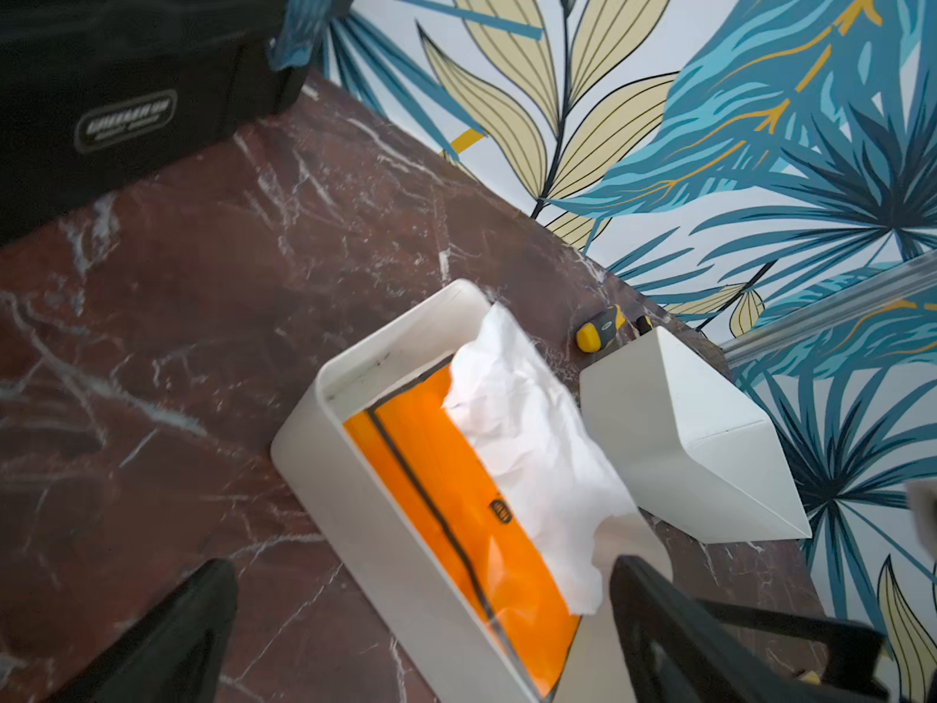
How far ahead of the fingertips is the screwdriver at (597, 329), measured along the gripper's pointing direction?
Approximately 0.363 m.
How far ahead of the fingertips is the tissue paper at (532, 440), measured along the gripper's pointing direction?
Approximately 0.106 m.
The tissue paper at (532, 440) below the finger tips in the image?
No.
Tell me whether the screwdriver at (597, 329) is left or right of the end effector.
right
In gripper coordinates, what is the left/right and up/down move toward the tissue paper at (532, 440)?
0.059 m to the right; 0.048 m down.
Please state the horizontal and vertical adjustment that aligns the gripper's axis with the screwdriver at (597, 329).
0.206 m to the right; 0.102 m down.
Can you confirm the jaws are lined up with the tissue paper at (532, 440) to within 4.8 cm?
no
